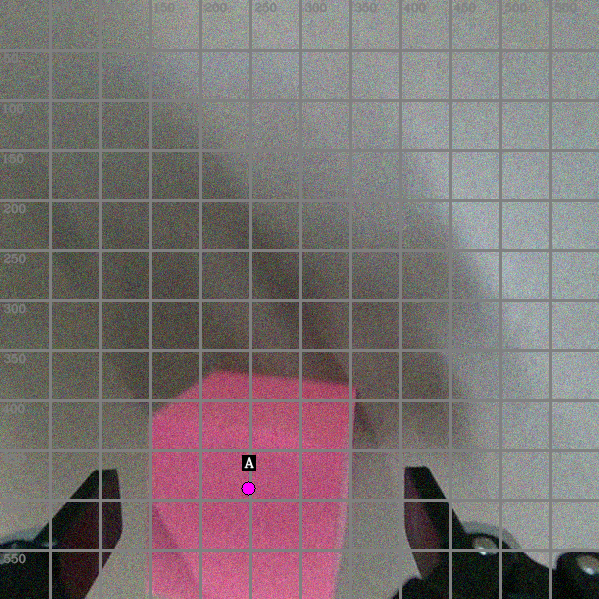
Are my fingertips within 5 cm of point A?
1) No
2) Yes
2)
